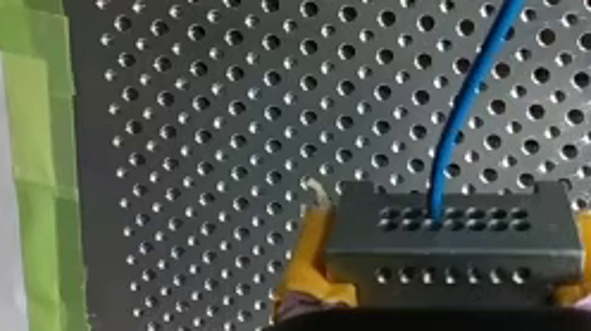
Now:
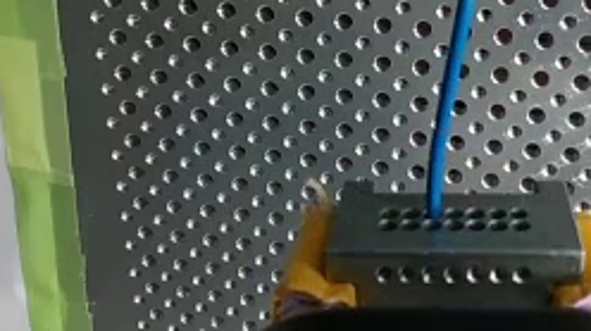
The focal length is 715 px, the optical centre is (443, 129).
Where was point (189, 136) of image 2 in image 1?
[193, 157]
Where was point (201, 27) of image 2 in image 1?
[209, 52]
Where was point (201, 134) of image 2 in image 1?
[205, 155]
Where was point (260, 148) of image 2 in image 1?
[262, 170]
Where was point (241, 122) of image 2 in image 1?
[245, 144]
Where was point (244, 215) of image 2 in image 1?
[243, 233]
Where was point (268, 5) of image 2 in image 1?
[274, 34]
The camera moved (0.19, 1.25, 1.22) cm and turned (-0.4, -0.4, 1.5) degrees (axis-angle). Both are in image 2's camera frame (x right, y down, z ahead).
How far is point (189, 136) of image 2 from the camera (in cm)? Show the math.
Match in image 1: (193, 157)
Lens distortion: small
With the camera's turn undone = (193, 157) rotated by (0.4, 0.4, -1.5) degrees = (199, 158)
Shift in y = 158 - 136 = 22 px
Pixels from centre = 158 - 129 = 29 px
Depth = (focal length * move down - pixels from centre * move ahead) / shift = (715 * 1.25 - 29 * 1.22) / 22 = (893.75 - 35.38) / 22 = 858.37 / 22 = 39.0 cm
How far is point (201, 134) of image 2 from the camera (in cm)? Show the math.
Match in image 1: (205, 155)
Lens distortion: small
With the camera's turn undone = (205, 155) rotated by (0.4, 0.4, -1.5) degrees = (211, 156)
Shift in y = 156 - 134 = 22 px
Pixels from centre = 156 - 129 = 27 px
Depth = (focal length * move down - pixels from centre * move ahead) / shift = (715 * 1.25 - 27 * 1.22) / 22 = (893.75 - 32.94) / 22 = 860.81 / 22 = 39.1 cm
